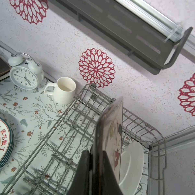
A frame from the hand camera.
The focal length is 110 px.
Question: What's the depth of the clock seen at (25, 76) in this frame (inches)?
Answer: 16.4

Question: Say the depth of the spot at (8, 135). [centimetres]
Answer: 32.9

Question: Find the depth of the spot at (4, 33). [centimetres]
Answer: 53.6

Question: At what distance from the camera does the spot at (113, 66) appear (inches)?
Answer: 17.1

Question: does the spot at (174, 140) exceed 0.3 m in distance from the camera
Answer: yes

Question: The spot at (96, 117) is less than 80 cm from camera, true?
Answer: yes

